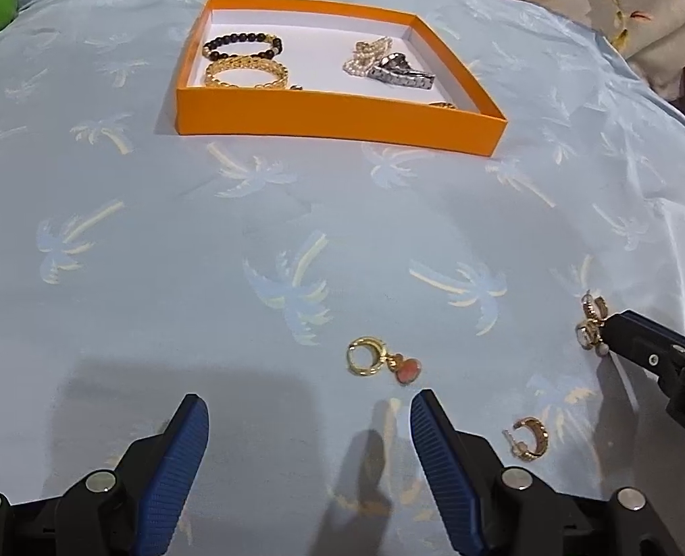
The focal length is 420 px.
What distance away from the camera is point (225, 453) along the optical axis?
0.124 m

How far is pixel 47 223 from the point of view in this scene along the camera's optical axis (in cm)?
16.4

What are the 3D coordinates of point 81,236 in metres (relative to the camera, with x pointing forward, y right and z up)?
(0.164, -0.120, 0.020)

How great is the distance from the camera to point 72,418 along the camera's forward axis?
117mm

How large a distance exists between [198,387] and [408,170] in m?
0.169

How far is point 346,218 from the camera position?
0.662 feet

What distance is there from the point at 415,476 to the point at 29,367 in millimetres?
149

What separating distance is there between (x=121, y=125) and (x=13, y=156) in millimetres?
75

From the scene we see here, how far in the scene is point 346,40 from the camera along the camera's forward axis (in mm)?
351

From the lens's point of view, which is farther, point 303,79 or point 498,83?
point 498,83

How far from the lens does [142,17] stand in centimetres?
32.2

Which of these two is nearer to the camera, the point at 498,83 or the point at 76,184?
the point at 76,184

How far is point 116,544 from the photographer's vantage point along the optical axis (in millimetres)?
56

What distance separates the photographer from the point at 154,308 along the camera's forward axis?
0.495ft

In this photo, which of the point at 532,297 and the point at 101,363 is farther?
the point at 532,297

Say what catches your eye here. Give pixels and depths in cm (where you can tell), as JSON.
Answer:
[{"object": "orange tray", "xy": [333, 121], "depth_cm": 23.3}, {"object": "small hoop", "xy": [529, 437]}, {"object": "black bead bracelet", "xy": [242, 45]}, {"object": "silver watch", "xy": [397, 71], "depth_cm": 30.6}, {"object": "pink charm", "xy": [373, 358], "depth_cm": 15.8}]

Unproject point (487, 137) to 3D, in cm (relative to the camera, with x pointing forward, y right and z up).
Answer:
(25.7, 9.9, 9.4)

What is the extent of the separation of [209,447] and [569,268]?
8.25 inches
